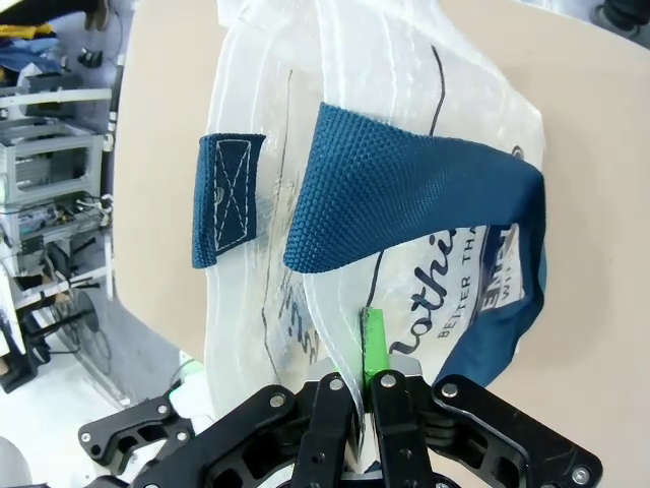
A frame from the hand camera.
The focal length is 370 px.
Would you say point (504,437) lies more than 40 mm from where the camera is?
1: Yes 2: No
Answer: 1
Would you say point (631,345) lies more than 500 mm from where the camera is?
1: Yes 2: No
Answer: 2
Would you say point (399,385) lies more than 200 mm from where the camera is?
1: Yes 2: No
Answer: 2
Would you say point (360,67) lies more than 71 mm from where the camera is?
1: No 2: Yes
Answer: 2
